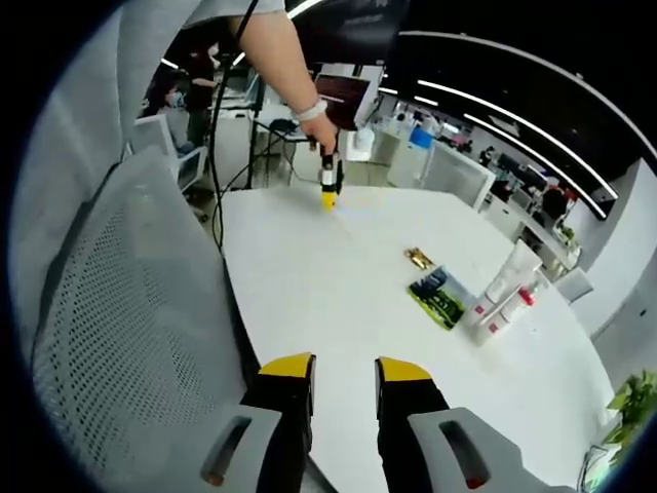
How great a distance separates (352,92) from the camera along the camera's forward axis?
24.38 inches

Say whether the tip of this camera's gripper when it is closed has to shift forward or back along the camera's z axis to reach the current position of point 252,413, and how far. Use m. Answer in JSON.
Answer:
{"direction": "back", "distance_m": 0.076}

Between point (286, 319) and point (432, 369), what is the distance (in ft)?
0.736

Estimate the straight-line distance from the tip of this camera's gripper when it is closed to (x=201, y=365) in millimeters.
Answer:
155

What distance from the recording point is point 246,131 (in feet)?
4.507

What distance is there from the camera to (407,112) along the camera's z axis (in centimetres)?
440.2

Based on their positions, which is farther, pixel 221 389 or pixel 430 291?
pixel 430 291

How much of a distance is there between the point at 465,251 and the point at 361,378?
518 millimetres

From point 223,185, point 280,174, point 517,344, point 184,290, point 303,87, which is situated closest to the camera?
point 184,290

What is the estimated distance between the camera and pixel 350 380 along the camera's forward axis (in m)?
0.238

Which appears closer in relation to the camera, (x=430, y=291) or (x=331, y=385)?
(x=331, y=385)

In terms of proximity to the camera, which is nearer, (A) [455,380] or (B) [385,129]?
(A) [455,380]

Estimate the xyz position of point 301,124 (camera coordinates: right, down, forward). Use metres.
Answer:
(-0.084, -0.271, 0.380)

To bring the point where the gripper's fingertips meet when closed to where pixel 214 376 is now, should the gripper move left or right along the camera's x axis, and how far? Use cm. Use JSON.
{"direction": "left", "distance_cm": 14.0}

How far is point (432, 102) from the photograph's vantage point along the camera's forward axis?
425.1 centimetres

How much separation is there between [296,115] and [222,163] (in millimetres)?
1509

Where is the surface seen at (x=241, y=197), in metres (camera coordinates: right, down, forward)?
(-0.246, -0.146, 0.478)

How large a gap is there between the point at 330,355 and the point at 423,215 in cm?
57.9

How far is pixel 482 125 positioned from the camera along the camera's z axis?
3.872 m

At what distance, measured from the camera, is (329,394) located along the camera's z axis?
218mm

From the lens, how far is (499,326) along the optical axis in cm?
28.4

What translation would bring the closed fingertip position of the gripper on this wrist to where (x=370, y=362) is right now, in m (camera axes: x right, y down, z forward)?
(0.026, 0.084, 0.137)

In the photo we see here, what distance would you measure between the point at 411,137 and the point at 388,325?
10.001 ft

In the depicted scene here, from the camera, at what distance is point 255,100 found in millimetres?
1106

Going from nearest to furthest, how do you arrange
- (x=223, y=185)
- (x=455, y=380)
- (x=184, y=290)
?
(x=184, y=290) < (x=455, y=380) < (x=223, y=185)

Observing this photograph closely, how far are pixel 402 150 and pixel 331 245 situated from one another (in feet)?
9.380

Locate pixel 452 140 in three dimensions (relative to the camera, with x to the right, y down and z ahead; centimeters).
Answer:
(285.4, -304.1, 452.5)
